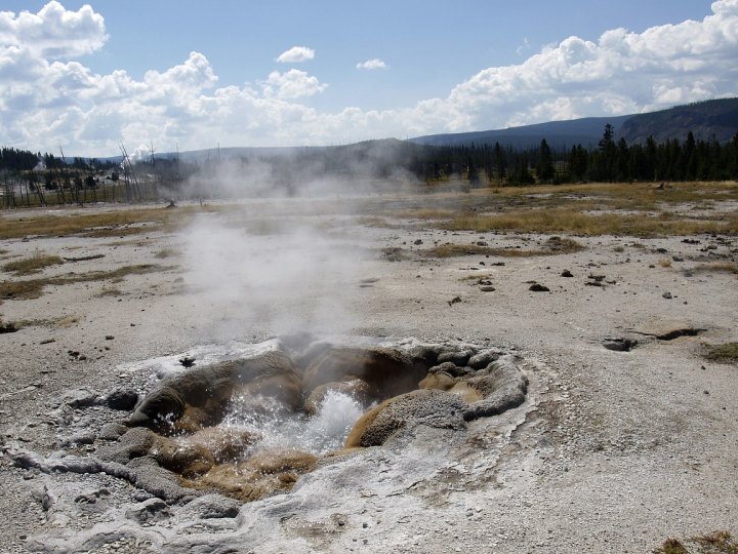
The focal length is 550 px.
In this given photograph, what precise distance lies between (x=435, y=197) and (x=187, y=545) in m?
48.0

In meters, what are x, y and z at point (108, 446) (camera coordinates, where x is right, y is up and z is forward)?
(-3.44, -2.23, 7.15)

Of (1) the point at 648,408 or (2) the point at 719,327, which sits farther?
(2) the point at 719,327

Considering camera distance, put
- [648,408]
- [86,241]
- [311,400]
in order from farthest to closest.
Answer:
[86,241], [311,400], [648,408]

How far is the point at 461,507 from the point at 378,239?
2001 cm

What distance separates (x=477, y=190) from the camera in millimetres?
64726

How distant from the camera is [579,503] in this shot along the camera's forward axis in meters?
5.53

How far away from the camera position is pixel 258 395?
8830mm

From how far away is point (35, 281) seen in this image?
18434 mm

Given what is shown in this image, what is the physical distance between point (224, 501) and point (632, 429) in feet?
16.5

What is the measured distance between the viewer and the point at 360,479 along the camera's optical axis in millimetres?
6078

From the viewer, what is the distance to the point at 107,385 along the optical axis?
350 inches

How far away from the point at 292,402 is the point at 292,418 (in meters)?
0.43

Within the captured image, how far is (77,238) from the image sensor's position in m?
32.1

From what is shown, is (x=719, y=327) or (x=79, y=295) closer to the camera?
(x=719, y=327)

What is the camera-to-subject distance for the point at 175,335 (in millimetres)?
11207

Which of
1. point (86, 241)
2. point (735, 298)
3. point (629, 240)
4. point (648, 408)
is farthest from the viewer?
point (86, 241)

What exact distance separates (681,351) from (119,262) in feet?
64.9

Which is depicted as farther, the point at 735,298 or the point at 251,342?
the point at 735,298

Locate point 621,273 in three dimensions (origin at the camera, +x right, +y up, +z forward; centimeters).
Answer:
(750, 11, 1640)

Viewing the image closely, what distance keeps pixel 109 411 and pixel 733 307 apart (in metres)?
12.7

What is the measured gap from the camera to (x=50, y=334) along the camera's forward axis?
1178 cm

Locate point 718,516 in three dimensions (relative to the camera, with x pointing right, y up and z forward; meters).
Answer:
(3.32, -2.28, 5.26)
